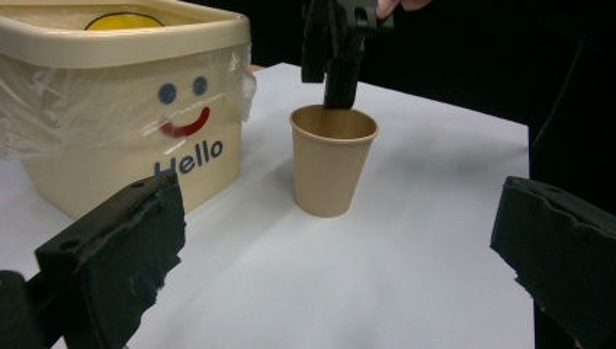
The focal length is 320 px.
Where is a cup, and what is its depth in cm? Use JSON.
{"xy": [321, 147], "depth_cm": 23.9}
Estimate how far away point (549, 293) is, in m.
0.072
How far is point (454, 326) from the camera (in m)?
0.203
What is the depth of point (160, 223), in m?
0.079
